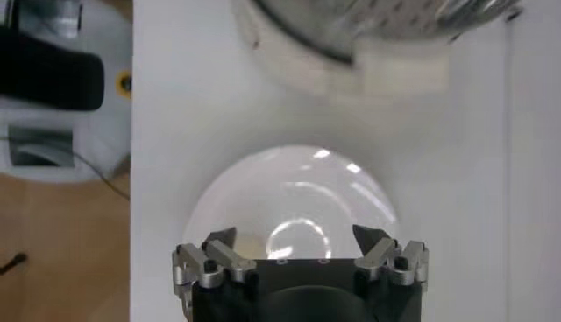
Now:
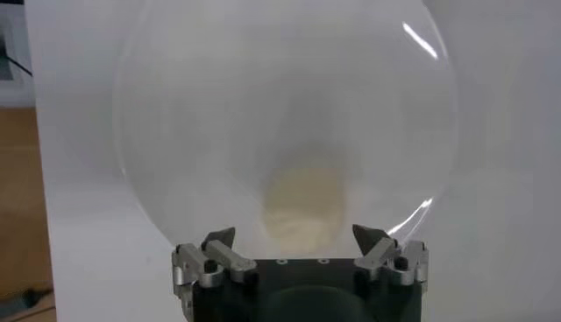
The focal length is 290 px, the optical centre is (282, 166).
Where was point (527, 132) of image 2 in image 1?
[459, 254]
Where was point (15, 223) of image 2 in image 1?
[53, 278]
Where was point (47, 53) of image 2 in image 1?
[140, 216]
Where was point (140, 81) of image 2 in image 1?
[195, 236]
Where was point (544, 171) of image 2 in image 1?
[475, 282]
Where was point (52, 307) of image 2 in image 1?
out of view
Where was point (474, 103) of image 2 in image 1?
[418, 236]
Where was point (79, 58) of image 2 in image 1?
[158, 218]
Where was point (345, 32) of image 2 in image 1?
[325, 197]
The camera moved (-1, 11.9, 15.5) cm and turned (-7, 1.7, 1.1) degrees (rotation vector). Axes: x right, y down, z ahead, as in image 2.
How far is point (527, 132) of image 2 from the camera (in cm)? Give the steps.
In image 1: (459, 254)
Lens distortion: small
Without the rotation = (459, 254) rotated by (7, -1.7, -1.1) degrees = (444, 212)
Parallax in x = 444 - 527 = -83 px
Pixels from centre = 444 - 282 = 162 px
Depth = (focal length · move right - pixels from centre · move ahead) / parallax = (290 · (-1) - 162 · 15.5) / (-83) = (-290 - 2511) / (-83) = -2801 / (-83) = 33.7 cm
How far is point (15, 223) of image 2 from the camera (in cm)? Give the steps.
In image 1: (53, 278)
Lens distortion: small
Without the rotation = (53, 278) rotated by (7, -1.7, -1.1) degrees = (50, 245)
Parallax in x = 50 - 15 = 35 px
Pixels from centre = 50 - 282 = -232 px
Depth = (focal length · move right - pixels from centre · move ahead) / parallax = (290 · (-1) - (-232) · 15.5) / 35 = (-290 - (-3596)) / 35 = 3306 / 35 = 94.5 cm
